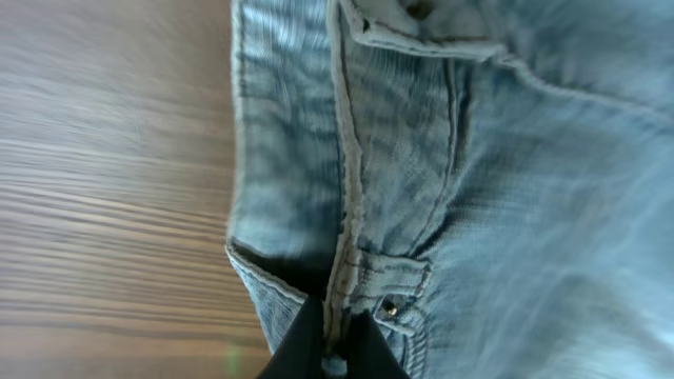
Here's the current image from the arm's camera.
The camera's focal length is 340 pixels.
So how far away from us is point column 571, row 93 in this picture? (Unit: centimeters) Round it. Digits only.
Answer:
15
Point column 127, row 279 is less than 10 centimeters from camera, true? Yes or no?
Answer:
No
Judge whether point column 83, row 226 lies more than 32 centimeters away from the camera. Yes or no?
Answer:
No
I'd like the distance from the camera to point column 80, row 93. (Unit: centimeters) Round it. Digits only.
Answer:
12
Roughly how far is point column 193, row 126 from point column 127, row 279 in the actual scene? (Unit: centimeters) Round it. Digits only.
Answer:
11
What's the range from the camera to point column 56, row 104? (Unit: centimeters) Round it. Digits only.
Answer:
12
